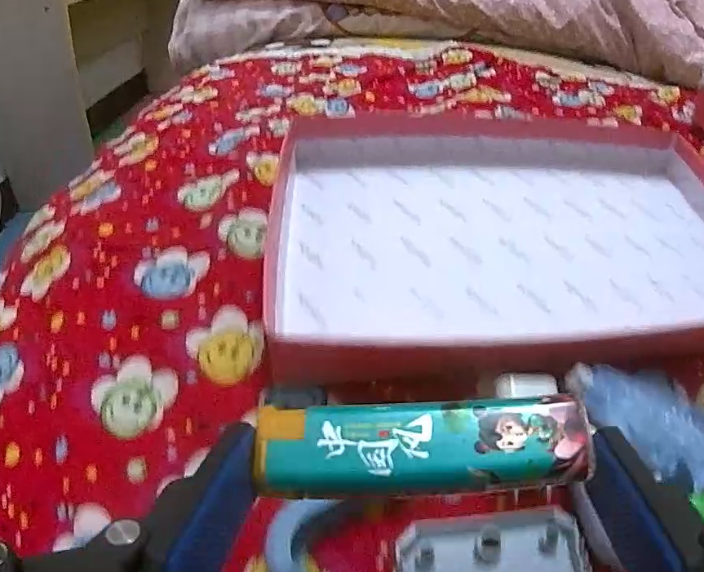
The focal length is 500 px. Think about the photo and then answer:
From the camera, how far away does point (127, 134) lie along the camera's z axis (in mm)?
433

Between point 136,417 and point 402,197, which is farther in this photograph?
point 402,197

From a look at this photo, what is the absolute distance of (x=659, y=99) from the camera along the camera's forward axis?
0.51 m

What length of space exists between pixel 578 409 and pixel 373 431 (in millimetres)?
49

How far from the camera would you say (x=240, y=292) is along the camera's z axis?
0.24 metres

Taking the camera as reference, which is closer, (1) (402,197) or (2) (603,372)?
(2) (603,372)

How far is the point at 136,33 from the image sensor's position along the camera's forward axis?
1.84 meters

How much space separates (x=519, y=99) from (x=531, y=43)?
32.7cm

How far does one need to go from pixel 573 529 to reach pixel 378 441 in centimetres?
9.8

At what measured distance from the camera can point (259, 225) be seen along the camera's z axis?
0.906 ft

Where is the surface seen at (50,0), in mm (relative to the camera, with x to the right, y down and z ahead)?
(-780, -701, 931)

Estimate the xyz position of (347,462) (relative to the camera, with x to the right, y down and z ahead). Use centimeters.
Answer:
(-0.2, 3.9, 10.7)

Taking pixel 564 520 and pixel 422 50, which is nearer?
pixel 564 520

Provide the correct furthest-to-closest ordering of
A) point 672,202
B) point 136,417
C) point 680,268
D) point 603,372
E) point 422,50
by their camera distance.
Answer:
point 422,50 → point 672,202 → point 680,268 → point 136,417 → point 603,372

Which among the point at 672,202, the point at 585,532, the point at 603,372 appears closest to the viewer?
the point at 585,532

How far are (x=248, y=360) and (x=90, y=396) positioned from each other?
0.251 feet

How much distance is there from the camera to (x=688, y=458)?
0.507ft

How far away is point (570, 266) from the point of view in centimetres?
25.0

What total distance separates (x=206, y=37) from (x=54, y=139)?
739 millimetres

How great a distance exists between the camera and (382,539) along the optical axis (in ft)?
0.53

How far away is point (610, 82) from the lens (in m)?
0.54

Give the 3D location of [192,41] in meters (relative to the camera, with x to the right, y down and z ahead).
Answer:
(-0.280, -0.408, 0.743)

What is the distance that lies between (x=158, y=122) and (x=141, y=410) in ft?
1.05
